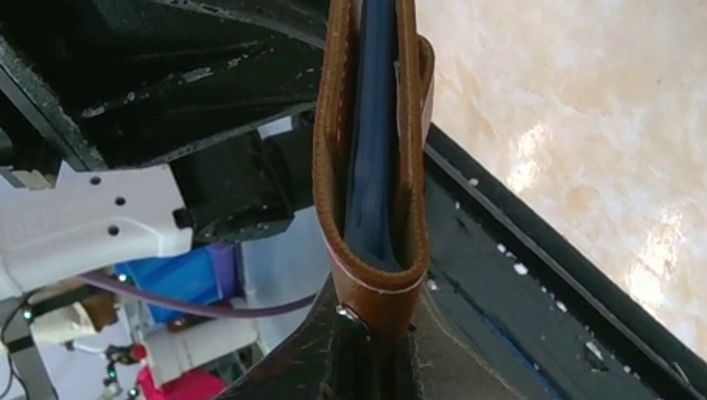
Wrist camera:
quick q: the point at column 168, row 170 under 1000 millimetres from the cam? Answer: Yes
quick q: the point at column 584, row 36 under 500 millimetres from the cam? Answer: Yes
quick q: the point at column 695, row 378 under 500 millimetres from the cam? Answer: Yes
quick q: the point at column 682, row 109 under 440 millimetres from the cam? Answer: Yes
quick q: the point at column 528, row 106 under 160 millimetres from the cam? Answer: No
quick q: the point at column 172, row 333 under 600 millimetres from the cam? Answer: No
